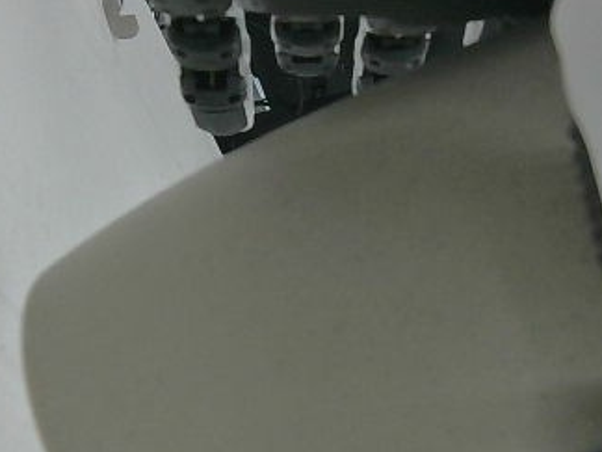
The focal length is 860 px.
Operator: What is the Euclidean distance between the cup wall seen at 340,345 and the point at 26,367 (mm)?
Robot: ~54 millimeters.
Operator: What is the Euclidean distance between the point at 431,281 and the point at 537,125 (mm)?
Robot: ~23 millimeters.
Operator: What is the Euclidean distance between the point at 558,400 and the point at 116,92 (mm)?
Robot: ~527 millimeters.
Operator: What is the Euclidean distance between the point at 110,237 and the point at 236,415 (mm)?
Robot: ~36 millimeters.
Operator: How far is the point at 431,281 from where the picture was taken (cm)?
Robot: ~10.9 centimeters.
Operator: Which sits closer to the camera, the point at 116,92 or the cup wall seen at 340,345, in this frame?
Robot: The cup wall seen at 340,345.
